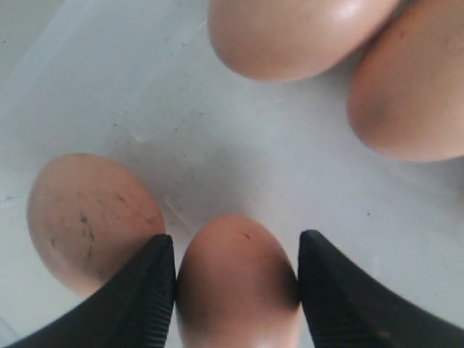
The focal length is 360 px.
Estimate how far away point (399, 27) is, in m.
0.09
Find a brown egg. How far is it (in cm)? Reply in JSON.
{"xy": [237, 290], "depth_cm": 10.2}
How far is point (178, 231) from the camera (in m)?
0.15
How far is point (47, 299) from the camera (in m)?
0.17
